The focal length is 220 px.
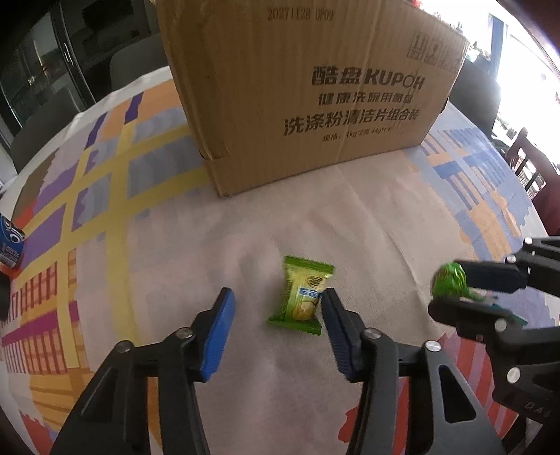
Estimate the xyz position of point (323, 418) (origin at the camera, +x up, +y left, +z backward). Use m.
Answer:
(-0.110, -0.028, -0.094)

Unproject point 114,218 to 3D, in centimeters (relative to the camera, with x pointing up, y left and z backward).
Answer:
(1.8, 15.0, -15.7)

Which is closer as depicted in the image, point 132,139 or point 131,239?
point 131,239

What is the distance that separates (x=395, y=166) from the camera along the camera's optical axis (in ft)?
0.59

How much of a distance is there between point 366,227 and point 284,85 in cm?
11.2

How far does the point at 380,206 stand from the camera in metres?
0.16

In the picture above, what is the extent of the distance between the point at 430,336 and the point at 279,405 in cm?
11.2

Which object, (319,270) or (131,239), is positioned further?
(131,239)

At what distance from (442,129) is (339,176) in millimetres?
235

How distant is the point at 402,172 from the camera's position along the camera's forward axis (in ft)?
0.58

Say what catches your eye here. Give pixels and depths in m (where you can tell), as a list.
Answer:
- patterned worktop (105, 224): 0.155 m
- cardboard box (308, 95): 0.101 m
- blue can (11, 245)
- green snack packet (303, 294): 0.116 m

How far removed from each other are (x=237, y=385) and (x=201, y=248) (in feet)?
0.31

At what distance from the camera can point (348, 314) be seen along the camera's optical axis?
3.54 inches

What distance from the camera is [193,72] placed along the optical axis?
6.8 cm

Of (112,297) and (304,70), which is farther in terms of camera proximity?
(112,297)

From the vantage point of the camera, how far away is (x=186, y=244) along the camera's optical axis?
0.478ft

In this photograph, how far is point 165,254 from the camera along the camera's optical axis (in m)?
0.14

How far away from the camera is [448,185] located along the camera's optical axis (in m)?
0.17
